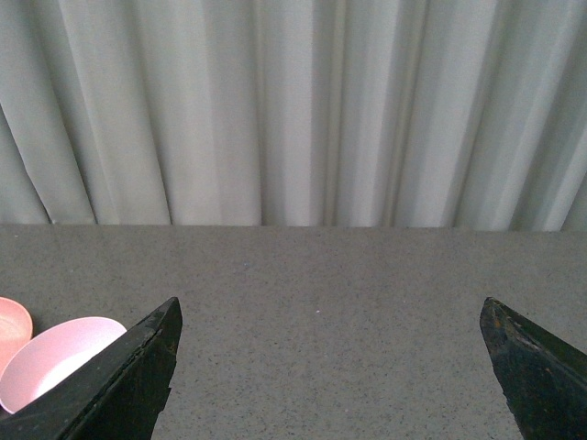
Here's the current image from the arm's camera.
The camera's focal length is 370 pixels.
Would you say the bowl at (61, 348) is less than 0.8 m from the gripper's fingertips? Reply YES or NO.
YES
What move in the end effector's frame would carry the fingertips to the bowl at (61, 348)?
0.277 m to the left, 0.264 m down and 0.213 m forward
